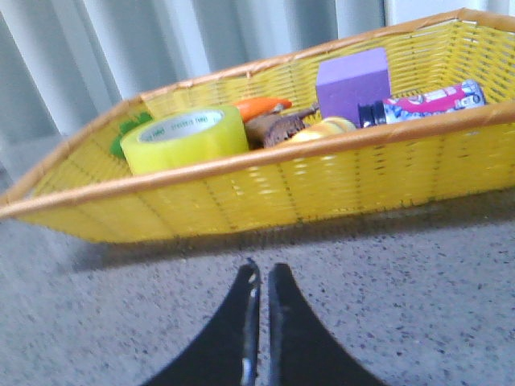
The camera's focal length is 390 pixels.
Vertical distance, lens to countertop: 15.9 centimetres.
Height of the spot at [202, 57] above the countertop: 6.4 centimetres.
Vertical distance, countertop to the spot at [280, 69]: 5.9 centimetres.
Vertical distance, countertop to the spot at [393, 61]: 4.4 centimetres.
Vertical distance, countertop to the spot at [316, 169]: 5.8 centimetres.
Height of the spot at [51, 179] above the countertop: 5.4 centimetres.
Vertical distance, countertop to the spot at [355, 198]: 2.7 centimetres.
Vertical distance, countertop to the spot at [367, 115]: 5.3 centimetres.
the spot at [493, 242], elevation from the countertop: 0.0 centimetres.
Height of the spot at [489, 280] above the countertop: 0.0 centimetres.
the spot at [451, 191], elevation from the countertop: 1.9 centimetres.
